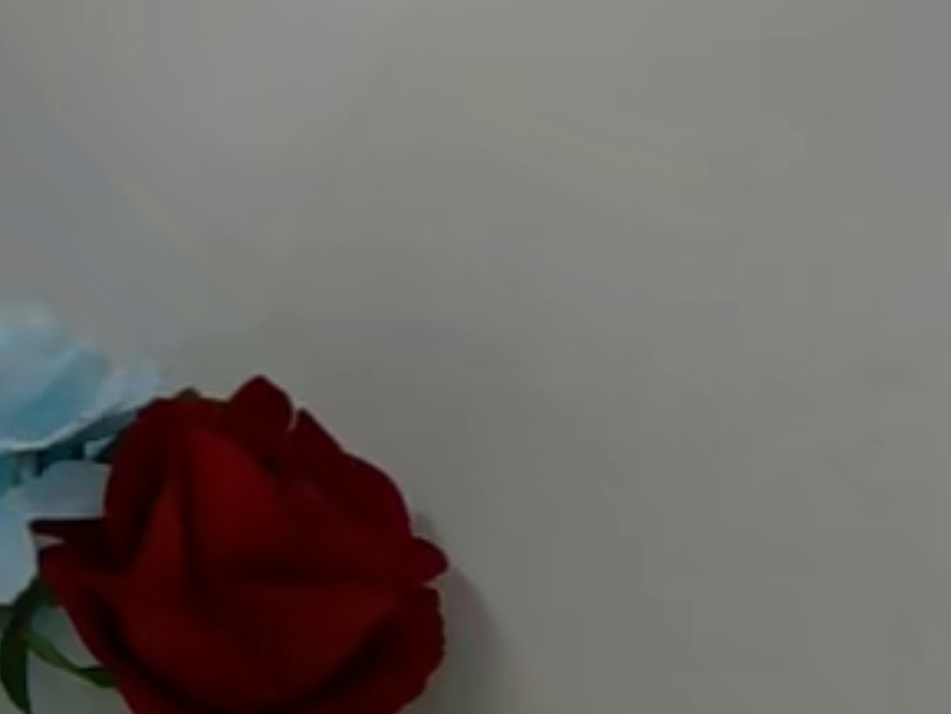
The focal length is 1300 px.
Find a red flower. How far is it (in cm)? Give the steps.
Position in the image: (245, 584)
Edges: (113, 673), (386, 479)
Span in pixels = sqrt((386 - 113)**2 + (673 - 479)**2) = 335 px
True span ~ 7.6 cm
Distance = focal length * true span / span in pixels = 1300 * 7.6 / 335 = 29.5 cm
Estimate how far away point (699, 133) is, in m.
0.299
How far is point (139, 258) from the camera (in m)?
0.390
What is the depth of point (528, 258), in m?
0.319
